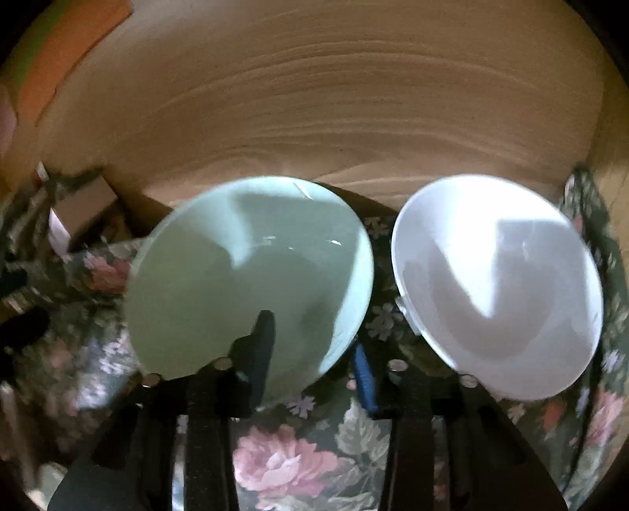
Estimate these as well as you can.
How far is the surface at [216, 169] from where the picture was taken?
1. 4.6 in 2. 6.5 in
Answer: 2
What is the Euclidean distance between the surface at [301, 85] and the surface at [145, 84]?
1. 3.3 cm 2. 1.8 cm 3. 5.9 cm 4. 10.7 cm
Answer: 4
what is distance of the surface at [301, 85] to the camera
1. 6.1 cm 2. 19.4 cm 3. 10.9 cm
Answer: 3
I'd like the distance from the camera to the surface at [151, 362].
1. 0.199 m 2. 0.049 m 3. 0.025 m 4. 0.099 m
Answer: 4
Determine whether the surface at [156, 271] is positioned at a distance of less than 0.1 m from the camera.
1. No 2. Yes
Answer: 1
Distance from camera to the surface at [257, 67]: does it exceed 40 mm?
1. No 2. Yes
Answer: 2
